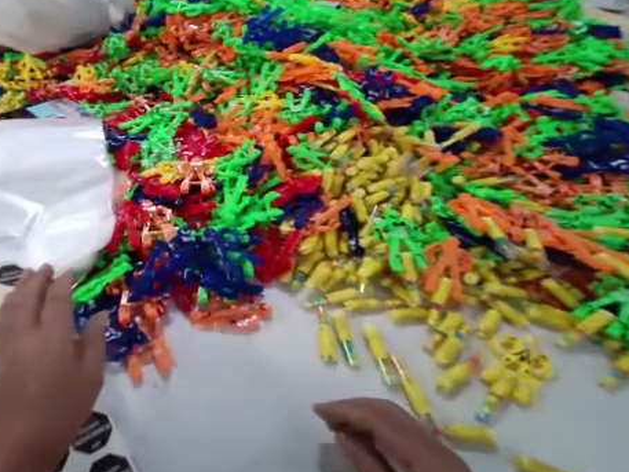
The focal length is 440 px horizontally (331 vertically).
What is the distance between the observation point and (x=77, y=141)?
1.786ft

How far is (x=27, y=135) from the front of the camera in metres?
0.535

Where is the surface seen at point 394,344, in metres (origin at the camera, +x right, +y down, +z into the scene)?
(0.064, 0.126, 0.491)

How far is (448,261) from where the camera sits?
53.4cm

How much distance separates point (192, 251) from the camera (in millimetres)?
470

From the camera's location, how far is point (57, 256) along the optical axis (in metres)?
0.434

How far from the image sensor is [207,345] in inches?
17.78

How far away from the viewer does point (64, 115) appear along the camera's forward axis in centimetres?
62.1

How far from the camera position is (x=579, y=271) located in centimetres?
58.5

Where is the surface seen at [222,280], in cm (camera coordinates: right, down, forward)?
(-9.3, 5.7, 45.1)

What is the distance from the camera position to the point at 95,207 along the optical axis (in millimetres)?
483
